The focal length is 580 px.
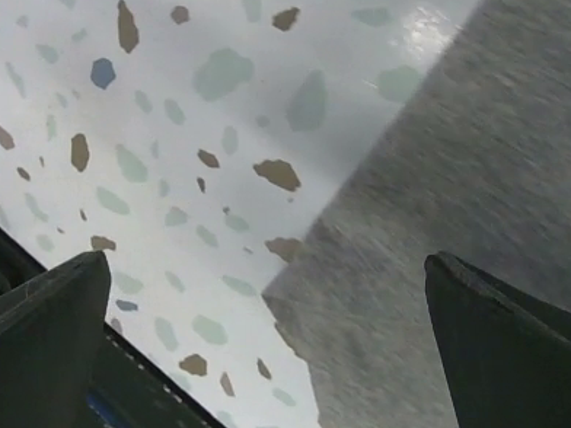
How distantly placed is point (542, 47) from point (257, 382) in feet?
0.589

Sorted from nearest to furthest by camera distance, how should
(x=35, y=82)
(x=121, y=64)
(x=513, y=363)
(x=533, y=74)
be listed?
(x=513, y=363), (x=533, y=74), (x=121, y=64), (x=35, y=82)

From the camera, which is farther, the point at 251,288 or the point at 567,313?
the point at 251,288

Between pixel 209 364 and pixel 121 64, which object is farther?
pixel 209 364

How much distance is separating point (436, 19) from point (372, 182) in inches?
2.13

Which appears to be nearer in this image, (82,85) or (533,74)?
(533,74)

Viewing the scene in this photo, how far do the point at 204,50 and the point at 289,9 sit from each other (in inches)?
1.51

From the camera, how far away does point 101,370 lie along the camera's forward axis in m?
0.322

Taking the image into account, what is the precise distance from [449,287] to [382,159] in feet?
0.188

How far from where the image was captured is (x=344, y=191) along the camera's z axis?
192 millimetres

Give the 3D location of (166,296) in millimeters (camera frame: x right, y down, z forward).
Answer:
(-55, 38, 267)

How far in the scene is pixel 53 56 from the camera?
0.801 ft

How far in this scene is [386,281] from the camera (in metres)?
0.197

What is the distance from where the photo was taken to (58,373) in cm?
11.4

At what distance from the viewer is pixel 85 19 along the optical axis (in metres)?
0.226

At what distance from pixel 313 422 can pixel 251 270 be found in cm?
7.3

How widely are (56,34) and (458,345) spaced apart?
20.5 centimetres

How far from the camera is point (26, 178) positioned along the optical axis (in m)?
0.293

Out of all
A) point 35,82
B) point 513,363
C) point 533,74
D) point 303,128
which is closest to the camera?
point 513,363

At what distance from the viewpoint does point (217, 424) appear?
28.6 cm

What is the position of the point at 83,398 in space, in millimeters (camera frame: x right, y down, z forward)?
(-46, 42, 131)

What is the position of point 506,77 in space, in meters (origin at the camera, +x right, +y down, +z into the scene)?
(0.058, -0.036, 0.151)

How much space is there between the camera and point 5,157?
297 millimetres
